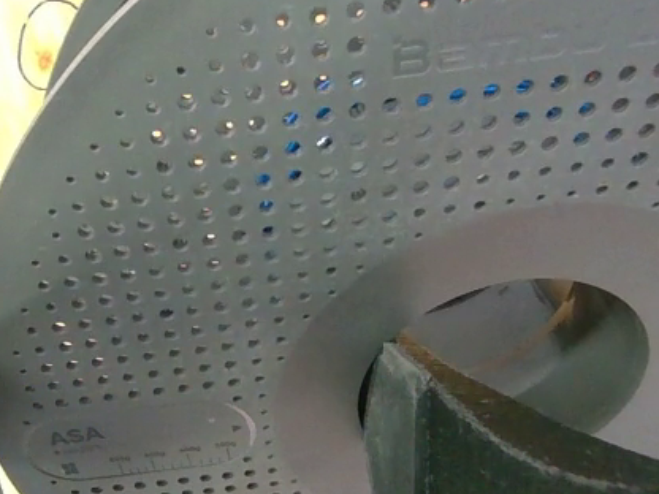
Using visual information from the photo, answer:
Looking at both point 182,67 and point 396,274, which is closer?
point 182,67

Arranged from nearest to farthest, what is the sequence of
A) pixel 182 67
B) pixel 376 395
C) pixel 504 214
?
pixel 182 67, pixel 504 214, pixel 376 395

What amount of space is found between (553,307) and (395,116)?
65 mm

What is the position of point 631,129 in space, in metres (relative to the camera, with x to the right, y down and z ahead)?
(0.042, -0.017, 0.104)

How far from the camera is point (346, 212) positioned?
0.103 metres

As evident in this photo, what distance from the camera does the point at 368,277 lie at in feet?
0.360

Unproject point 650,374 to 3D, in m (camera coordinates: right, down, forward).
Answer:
(0.057, 0.023, 0.136)

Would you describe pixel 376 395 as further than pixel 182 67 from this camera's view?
Yes

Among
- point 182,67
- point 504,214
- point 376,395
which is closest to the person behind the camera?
point 182,67

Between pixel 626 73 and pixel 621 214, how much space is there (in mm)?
23

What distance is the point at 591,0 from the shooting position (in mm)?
93

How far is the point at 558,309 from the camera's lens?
0.143 metres

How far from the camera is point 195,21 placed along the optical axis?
0.085 m

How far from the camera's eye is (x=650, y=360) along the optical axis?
0.134 m

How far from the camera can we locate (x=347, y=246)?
106 mm

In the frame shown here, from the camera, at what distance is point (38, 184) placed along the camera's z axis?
9.2cm

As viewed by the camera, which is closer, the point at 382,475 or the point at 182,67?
the point at 182,67

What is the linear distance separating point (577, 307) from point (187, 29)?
93mm

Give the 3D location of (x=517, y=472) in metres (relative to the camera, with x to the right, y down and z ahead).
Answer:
(0.019, 0.023, 0.074)

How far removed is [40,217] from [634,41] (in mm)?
85

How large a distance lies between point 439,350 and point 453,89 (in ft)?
0.203

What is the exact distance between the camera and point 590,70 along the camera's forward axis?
0.098 metres

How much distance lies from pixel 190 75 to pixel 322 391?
6.1 centimetres
